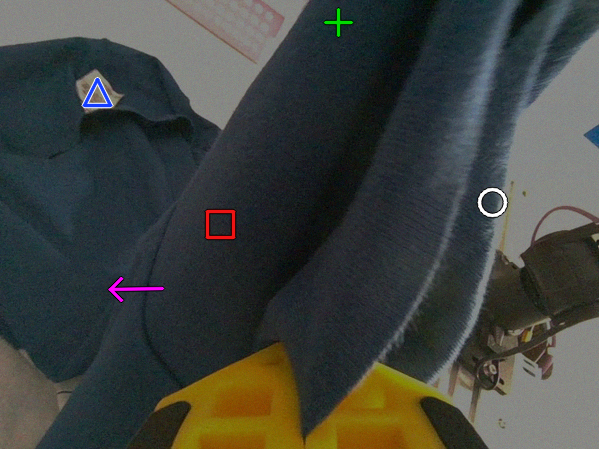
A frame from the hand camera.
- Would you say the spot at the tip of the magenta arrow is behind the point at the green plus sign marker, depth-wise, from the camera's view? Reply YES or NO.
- YES.
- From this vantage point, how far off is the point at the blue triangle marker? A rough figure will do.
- 35 cm.
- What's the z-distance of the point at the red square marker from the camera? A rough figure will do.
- 9 cm.
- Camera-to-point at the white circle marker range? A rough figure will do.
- 6 cm.
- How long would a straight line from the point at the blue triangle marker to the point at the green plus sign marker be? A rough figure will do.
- 36 cm.
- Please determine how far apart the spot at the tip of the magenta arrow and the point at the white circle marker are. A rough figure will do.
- 24 cm.
